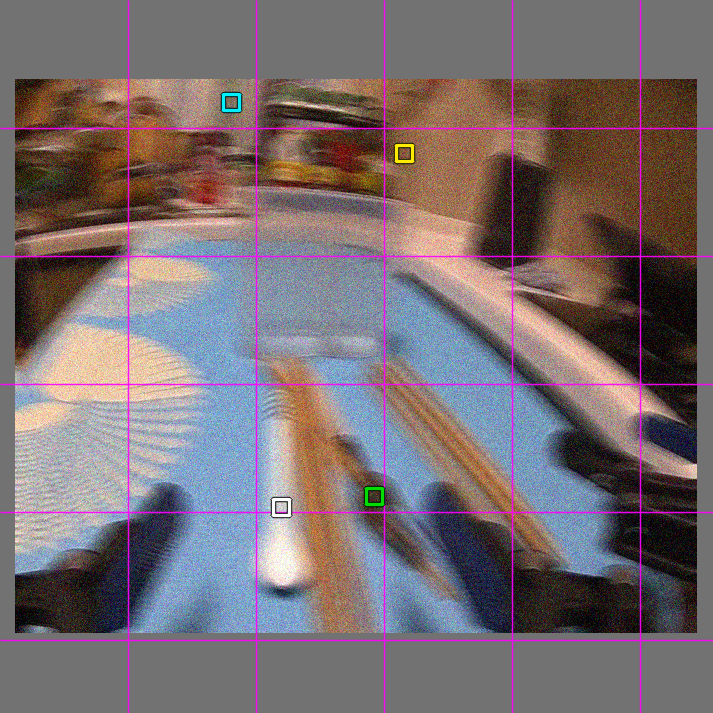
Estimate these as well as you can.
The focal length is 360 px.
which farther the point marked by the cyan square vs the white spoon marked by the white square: The point marked by the cyan square.
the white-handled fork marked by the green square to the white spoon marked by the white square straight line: 2.0 inches.
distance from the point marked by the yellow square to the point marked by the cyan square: 27.3 inches.
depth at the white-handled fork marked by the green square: 7.4 inches.
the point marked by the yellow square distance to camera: 40.8 inches.
